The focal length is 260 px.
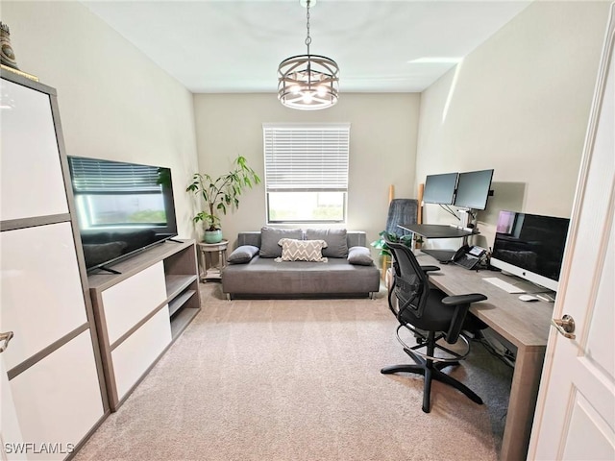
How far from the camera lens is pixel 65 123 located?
175 centimetres

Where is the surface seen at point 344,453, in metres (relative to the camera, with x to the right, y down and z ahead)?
(0.20, 1.21, 1.39)

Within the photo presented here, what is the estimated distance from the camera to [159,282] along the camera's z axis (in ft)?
6.97

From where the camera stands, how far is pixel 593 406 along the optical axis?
81 cm

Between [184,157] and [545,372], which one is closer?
[545,372]

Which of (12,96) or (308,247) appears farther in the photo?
(308,247)

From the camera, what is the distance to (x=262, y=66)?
2.81m

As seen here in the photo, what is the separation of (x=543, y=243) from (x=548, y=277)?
0.20m

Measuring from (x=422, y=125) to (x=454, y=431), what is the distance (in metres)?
3.48

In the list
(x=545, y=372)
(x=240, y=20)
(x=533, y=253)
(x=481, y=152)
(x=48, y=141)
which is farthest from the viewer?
(x=481, y=152)

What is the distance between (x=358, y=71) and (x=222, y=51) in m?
1.49

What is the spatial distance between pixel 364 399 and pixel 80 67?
3.10 metres

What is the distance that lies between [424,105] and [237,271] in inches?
132

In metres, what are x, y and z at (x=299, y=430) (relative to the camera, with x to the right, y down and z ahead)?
(-0.05, 1.19, 1.53)

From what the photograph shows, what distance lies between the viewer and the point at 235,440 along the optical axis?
147cm

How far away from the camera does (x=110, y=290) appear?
159 centimetres

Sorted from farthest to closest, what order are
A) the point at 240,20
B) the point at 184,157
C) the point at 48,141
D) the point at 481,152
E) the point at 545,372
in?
the point at 184,157 → the point at 481,152 → the point at 240,20 → the point at 48,141 → the point at 545,372

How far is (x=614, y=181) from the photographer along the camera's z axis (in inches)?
30.4

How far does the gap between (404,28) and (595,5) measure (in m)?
1.14

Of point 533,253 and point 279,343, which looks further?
point 279,343

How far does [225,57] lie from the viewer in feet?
8.49

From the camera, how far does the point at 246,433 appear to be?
1.51 meters

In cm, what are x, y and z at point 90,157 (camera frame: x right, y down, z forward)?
(-164, -56, 195)
